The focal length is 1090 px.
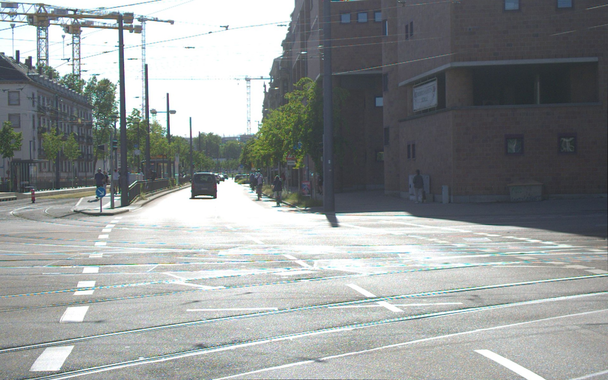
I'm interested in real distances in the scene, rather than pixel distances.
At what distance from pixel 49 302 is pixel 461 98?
40.5 meters

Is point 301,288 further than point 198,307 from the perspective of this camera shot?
Yes

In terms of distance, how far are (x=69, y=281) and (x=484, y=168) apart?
3653cm

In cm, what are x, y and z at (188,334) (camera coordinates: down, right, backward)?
(147, -114, -1087)

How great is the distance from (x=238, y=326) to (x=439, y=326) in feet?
6.81

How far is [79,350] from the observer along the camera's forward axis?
10040 mm

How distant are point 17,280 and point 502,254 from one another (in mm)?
8482

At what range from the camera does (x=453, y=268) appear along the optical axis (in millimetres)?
17223

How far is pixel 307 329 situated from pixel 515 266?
7043 millimetres

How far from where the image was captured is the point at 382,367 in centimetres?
871

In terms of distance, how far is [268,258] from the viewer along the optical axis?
19.8 m

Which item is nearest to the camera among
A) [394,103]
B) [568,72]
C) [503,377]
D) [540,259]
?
[503,377]

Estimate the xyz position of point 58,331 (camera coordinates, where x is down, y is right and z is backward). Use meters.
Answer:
(1.47, -2.48, -11.06)

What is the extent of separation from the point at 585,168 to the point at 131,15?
24.0m

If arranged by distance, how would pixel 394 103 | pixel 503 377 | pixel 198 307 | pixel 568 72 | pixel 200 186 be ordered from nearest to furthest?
pixel 503 377 < pixel 198 307 < pixel 568 72 < pixel 394 103 < pixel 200 186

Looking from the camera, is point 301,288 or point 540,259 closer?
point 301,288

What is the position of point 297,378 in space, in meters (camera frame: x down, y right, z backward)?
(1.44, -0.03, -8.20)

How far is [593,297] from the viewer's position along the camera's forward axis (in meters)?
13.2

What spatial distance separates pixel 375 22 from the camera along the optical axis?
76.5 metres

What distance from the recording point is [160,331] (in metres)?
11.2

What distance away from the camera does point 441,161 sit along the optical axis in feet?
181

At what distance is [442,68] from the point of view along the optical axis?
5465cm
